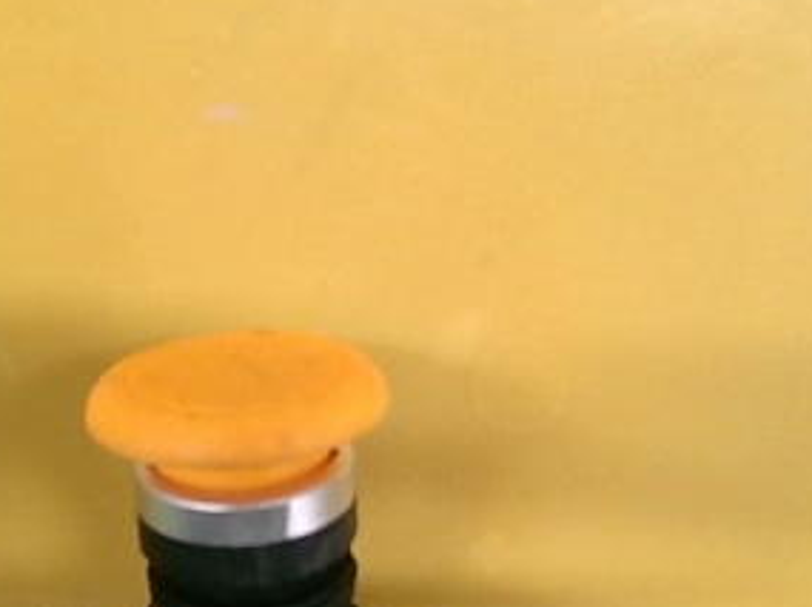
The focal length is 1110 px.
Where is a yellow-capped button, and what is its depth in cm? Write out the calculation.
Position in the image: (235, 414)
Opposite edges: (86, 416), (380, 416)
Size in the image = 380 − 86 = 294 px
Real size ≈ 3.9 cm
Distance = focal length × real size / size in the image = 1110 × 3.9 / 294 = 14.7 cm
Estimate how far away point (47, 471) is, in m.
0.180
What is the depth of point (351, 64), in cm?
17.0
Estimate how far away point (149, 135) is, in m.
0.170
